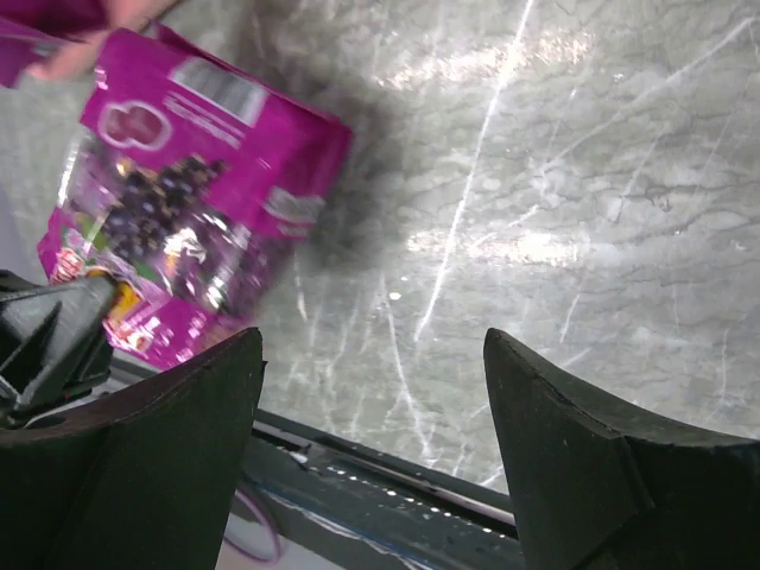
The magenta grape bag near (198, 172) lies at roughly 22.8 cm from the camera.
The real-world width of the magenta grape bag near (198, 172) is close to 12.6 cm.
